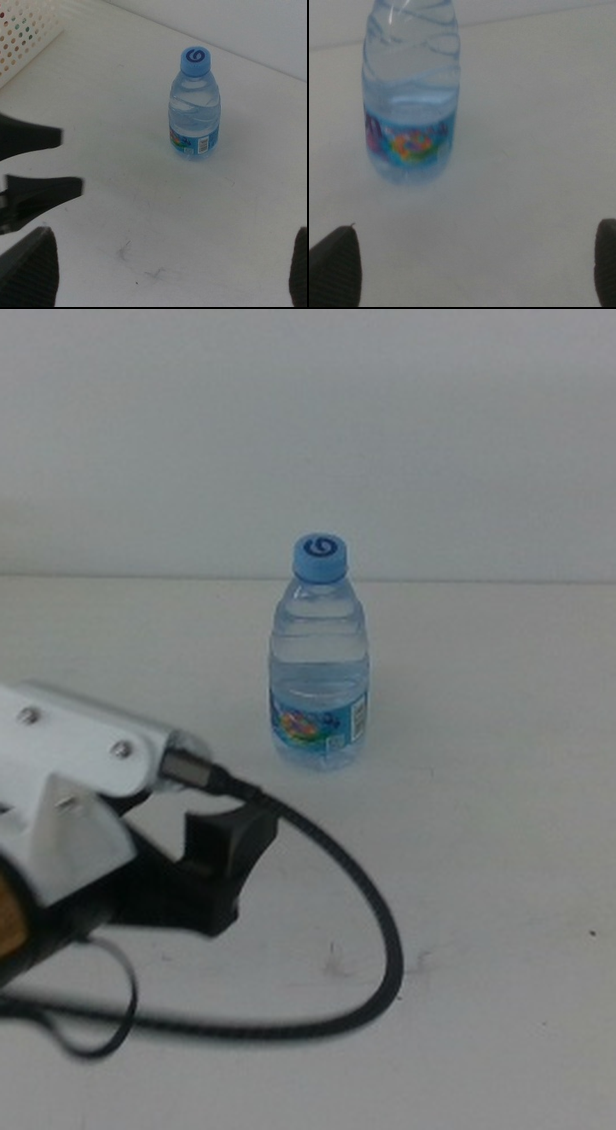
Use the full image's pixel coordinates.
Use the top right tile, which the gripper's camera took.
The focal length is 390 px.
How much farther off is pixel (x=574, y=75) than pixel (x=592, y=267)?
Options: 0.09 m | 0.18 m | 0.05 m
0.18 m
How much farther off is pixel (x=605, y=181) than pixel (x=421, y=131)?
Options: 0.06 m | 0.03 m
0.06 m
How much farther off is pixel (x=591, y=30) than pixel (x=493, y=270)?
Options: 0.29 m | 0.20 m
0.29 m
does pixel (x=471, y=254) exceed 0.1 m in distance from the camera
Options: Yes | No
Yes
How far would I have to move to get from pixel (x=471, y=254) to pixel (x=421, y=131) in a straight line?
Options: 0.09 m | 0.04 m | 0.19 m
0.09 m
